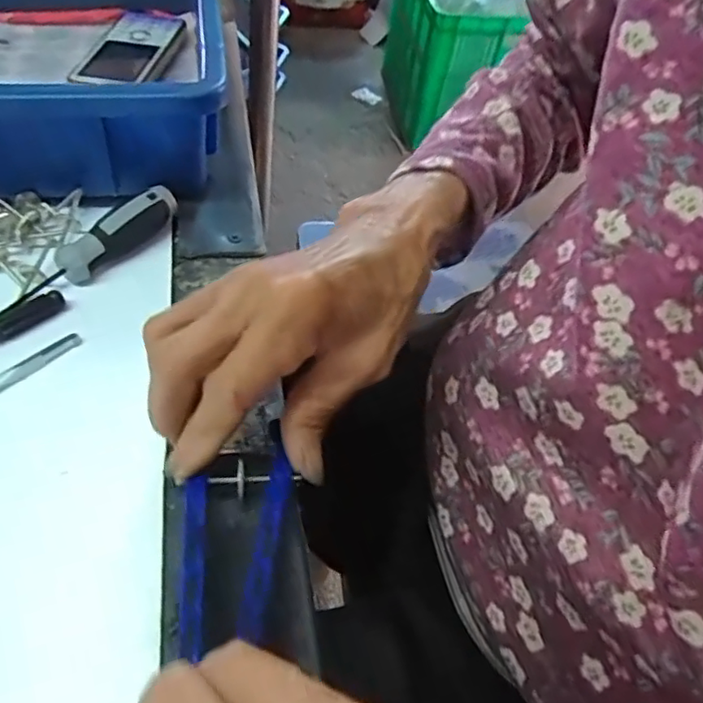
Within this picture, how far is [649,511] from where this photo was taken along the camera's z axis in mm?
214

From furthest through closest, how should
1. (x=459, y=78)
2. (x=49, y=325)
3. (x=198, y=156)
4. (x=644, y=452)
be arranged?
(x=459, y=78) → (x=198, y=156) → (x=49, y=325) → (x=644, y=452)

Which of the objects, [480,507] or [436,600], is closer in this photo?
[480,507]

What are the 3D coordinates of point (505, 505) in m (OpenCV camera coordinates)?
(0.060, 0.062, 0.248)

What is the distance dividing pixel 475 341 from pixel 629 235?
3.30 inches

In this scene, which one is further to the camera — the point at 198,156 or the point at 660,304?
the point at 198,156

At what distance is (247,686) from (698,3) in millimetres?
223

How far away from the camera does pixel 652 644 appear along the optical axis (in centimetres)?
19.5

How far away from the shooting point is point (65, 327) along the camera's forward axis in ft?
0.980

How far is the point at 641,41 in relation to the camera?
20.1cm

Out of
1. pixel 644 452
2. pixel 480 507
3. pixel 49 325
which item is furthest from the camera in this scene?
pixel 49 325

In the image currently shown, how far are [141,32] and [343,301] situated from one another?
39.2 centimetres

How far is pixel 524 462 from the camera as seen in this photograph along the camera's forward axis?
247mm

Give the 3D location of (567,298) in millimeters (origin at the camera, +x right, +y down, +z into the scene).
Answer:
(83, -20, 247)

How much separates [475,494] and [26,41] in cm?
51.3

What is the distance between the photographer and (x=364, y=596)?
11.98 inches

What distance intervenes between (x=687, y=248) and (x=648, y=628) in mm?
119

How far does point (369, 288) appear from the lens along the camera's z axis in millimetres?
223

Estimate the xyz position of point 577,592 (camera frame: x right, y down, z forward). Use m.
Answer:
(0.077, 0.083, 0.216)

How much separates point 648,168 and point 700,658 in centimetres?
14.7

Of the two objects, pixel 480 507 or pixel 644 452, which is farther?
pixel 480 507

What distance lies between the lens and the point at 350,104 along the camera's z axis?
2.032 metres

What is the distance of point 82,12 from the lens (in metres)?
0.515
